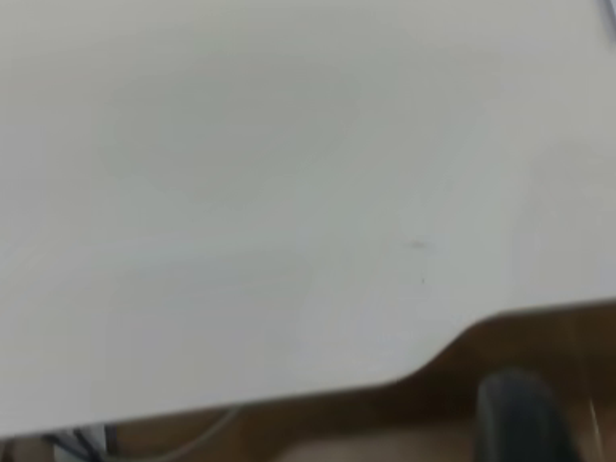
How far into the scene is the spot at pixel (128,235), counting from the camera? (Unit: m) About 0.459 m from the camera.
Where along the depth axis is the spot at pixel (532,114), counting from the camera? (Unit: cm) About 48.4 cm from the camera.
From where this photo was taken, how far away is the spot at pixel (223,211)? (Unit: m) That's 0.465 m.
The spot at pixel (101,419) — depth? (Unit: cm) 43.7 cm from the camera.
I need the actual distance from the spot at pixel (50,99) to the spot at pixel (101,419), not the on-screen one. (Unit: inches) 6.1 in
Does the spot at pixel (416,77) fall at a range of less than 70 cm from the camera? yes
